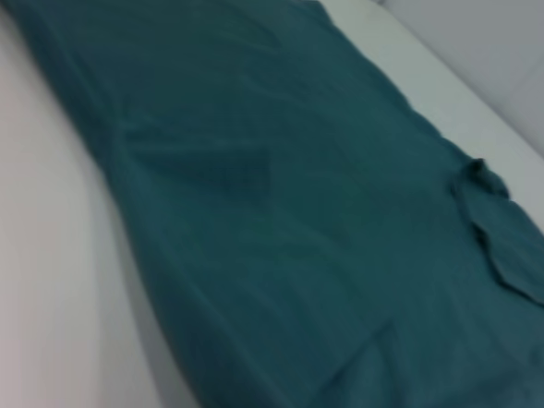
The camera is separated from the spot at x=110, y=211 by 0.277 m.
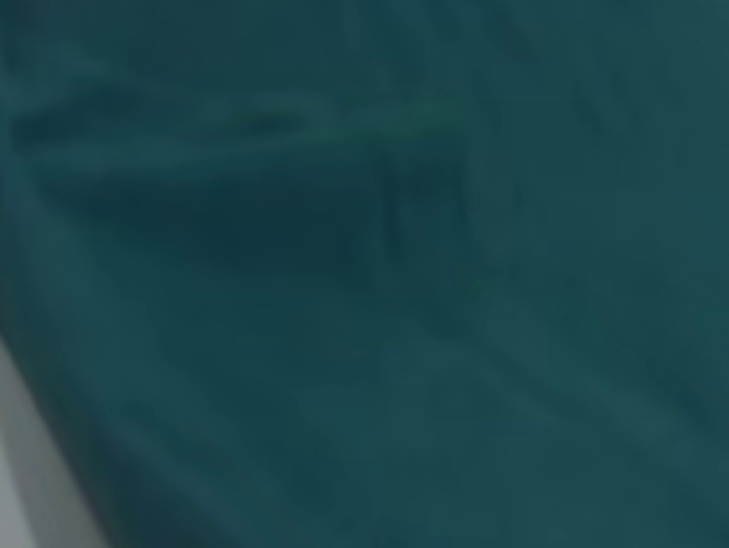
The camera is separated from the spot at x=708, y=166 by 0.440 m.
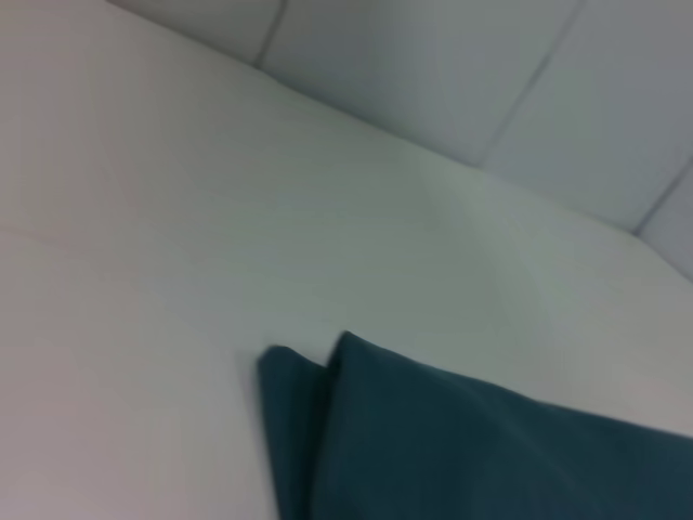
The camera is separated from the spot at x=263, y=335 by 0.389 m.
